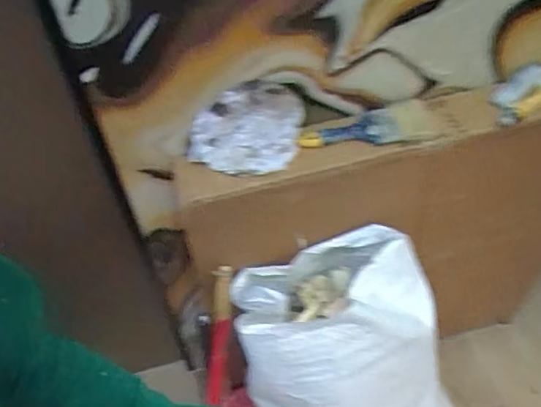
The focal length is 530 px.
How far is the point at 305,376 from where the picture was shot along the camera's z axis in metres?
0.871

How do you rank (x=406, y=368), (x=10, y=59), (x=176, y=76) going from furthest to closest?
1. (x=406, y=368)
2. (x=176, y=76)
3. (x=10, y=59)

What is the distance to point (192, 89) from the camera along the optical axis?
828 millimetres

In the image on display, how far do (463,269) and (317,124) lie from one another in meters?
0.553

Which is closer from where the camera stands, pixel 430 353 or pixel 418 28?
pixel 418 28

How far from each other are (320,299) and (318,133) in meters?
0.315

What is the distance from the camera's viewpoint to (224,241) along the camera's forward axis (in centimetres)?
94.9

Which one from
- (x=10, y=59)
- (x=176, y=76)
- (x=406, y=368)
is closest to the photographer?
(x=10, y=59)

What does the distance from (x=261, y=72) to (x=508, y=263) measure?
0.786m

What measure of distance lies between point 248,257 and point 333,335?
22.6cm

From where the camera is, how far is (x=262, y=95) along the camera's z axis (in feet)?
2.617

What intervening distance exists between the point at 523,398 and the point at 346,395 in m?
0.728

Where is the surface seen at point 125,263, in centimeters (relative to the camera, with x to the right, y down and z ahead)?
(-28.1, 11.5, 103.0)

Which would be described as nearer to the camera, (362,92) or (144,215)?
(362,92)

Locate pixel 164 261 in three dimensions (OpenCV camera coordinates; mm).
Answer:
(-206, 113, 1034)

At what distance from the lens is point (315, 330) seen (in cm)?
81.4

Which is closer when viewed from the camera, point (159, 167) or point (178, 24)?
point (178, 24)

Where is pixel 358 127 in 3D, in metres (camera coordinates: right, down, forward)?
(0.139, -0.120, 0.836)

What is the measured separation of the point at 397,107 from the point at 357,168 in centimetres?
12.7

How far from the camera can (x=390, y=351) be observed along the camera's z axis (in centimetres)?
88.0

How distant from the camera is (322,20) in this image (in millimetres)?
716

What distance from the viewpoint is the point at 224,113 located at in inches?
30.92

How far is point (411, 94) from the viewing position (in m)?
0.864
